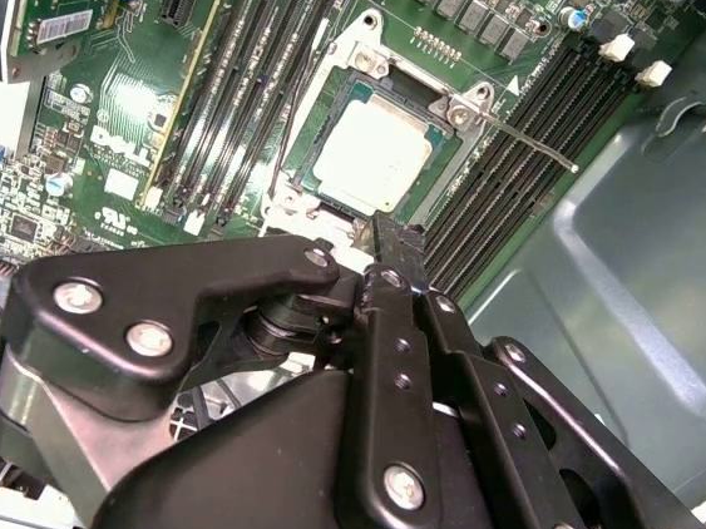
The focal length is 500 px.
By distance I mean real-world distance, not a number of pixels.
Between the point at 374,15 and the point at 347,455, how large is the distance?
17.6 cm

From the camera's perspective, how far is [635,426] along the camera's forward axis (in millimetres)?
156

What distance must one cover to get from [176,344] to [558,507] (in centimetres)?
6.1

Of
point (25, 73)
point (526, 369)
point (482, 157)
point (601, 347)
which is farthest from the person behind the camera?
point (482, 157)

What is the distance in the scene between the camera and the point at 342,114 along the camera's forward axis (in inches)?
8.20

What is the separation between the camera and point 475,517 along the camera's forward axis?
73 millimetres

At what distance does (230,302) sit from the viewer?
9.3cm

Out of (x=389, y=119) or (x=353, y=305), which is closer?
(x=353, y=305)

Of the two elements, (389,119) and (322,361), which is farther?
(389,119)

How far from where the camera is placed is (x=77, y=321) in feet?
0.215

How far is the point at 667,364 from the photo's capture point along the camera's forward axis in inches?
6.15

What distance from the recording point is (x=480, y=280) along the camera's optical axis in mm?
259

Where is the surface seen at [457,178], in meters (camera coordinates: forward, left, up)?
(0.231, -0.048, 0.040)

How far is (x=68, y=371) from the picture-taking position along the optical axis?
0.065m

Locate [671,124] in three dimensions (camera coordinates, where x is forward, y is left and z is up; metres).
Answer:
(0.196, -0.126, 0.055)

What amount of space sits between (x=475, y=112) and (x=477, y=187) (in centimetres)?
3.5

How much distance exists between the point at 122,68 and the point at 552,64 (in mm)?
177
